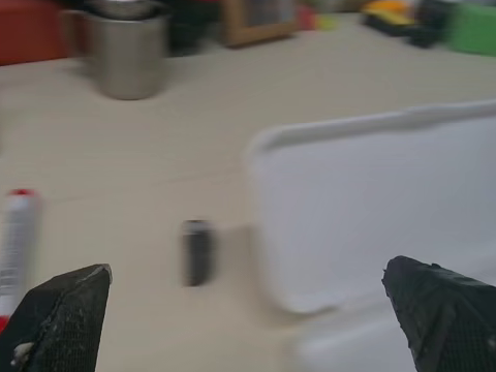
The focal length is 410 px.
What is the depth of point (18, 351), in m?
0.062
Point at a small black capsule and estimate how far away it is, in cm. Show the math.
Position in the image: (197, 250)
Opposite edges: (199, 219), (199, 285)
Size in the image = 285 - 219 = 66 px
True size ≈ 3.7 cm
Distance = focal length · true size / size in the image = 410 · 3.7 / 66 = 23.0 cm
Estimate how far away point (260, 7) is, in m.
0.505
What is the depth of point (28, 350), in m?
0.062
